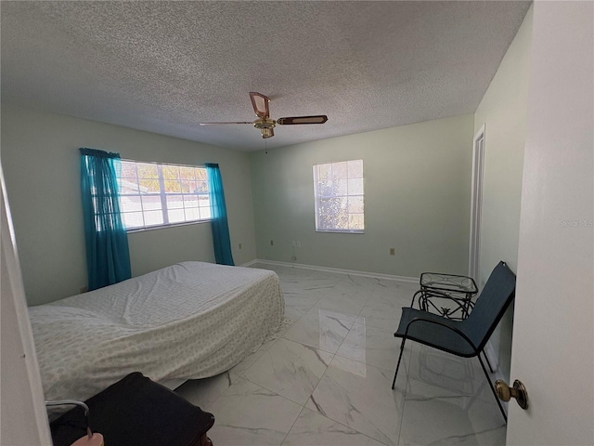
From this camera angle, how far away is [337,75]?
1957 mm

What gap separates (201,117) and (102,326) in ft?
7.52

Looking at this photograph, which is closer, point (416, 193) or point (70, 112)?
point (70, 112)

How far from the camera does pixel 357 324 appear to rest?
101 inches

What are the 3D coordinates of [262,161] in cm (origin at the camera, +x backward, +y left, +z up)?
(-482, 72, 128)

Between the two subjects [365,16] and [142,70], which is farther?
[142,70]

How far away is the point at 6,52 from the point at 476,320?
3636 mm

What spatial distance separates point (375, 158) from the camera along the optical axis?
3691 millimetres

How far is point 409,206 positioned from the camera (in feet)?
11.6

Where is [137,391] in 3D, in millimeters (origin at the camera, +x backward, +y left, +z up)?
(-1189, 817, -864)

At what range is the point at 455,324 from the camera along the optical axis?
6.17 ft

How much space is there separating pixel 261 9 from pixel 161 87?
1243 millimetres

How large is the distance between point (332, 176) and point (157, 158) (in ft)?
9.17

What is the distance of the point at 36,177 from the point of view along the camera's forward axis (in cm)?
237

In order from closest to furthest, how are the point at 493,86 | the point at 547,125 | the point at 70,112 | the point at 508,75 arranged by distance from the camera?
the point at 547,125 < the point at 508,75 < the point at 493,86 < the point at 70,112

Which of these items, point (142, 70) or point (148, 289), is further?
point (148, 289)

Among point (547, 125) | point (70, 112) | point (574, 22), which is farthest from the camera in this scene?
point (70, 112)

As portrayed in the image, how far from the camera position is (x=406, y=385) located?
1.72 meters

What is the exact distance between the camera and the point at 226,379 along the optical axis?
1.87m

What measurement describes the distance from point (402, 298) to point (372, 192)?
166cm

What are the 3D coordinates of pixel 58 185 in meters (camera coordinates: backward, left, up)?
(-2.51, 2.59, 0.41)

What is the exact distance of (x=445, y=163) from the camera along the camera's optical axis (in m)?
3.23

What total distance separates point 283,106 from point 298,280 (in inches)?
107
